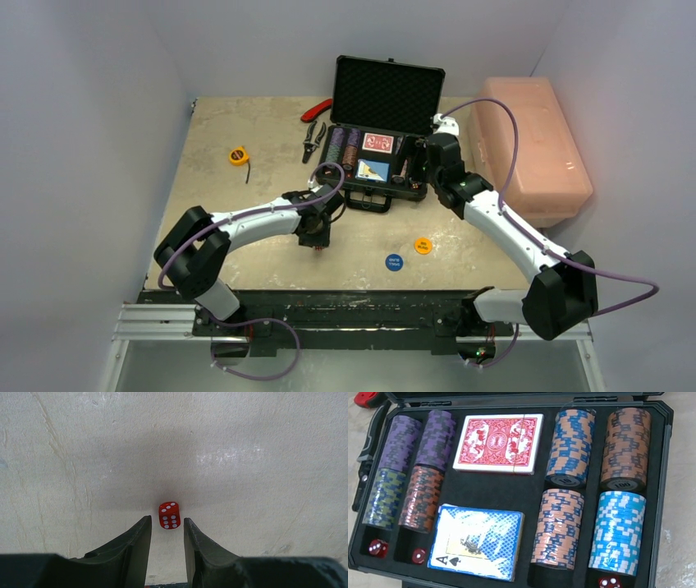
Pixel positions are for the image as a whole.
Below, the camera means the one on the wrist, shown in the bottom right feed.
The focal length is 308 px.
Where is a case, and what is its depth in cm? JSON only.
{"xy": [658, 492], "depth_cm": 26.8}
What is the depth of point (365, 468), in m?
0.445
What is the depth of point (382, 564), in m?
0.339
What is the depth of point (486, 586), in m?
0.292
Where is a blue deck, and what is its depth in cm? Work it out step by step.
Position in the image: (475, 540)
Opposite edges: (470, 574), (481, 508)
Size in pixels = sqrt((481 - 470)^2 + (574 - 508)^2) = 67 px
Physical size ≈ 6.5 cm
Distance from the camera = focal length * physical size / size in pixels = 308 * 6.5 / 67 = 29.9 cm
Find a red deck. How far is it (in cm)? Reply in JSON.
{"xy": [498, 443], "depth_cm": 32.2}
